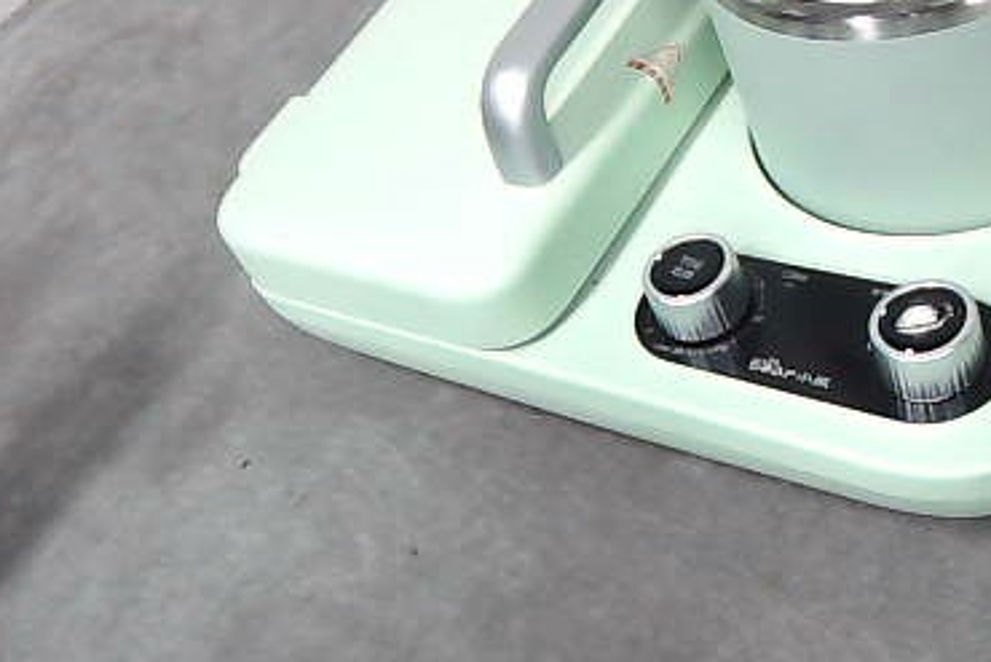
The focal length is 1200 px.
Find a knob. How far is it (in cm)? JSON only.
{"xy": [695, 282], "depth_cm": 40.8}
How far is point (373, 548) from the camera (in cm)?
48.5
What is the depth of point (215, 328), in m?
0.595
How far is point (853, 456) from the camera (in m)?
0.378
